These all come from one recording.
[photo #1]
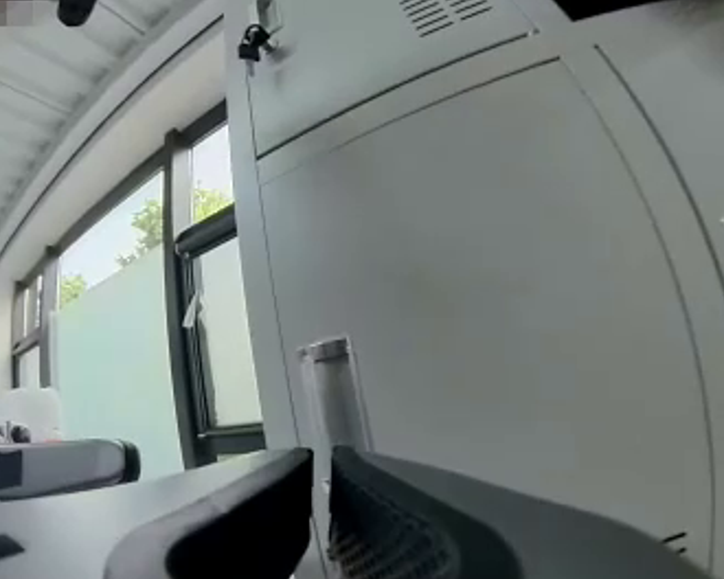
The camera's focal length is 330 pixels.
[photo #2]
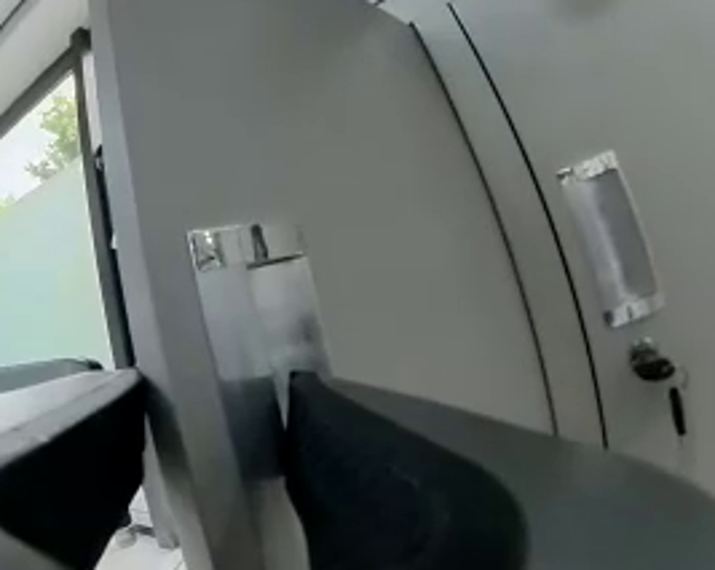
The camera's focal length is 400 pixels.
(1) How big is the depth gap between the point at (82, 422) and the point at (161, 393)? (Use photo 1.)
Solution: 267 mm
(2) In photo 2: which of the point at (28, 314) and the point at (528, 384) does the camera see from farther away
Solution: the point at (28, 314)
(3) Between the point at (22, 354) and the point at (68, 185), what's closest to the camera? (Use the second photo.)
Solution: the point at (68, 185)
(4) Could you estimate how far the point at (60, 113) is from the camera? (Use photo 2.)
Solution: 1465 mm
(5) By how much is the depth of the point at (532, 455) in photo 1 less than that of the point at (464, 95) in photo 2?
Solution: 106 mm
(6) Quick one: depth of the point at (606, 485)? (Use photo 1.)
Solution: 154 mm
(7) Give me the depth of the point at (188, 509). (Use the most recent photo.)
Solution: 93 mm
